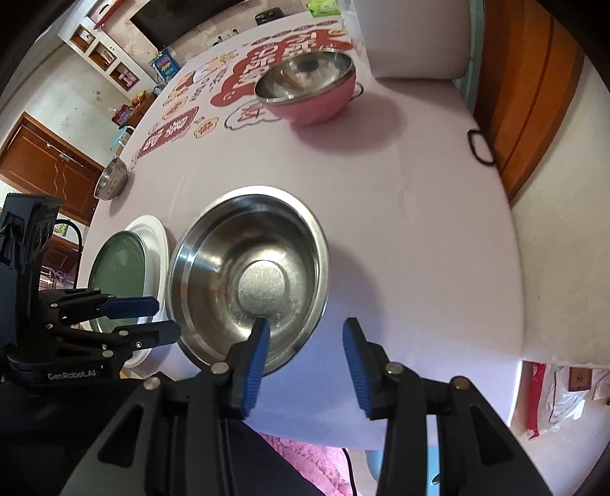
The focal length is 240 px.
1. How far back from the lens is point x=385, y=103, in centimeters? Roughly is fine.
23 cm.
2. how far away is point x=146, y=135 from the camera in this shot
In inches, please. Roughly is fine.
18 in.
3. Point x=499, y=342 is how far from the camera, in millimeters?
131 mm.
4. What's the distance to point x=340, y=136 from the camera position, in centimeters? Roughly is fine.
23 cm.
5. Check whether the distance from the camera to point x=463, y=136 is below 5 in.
No.
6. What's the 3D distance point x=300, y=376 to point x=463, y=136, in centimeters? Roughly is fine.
29 cm.
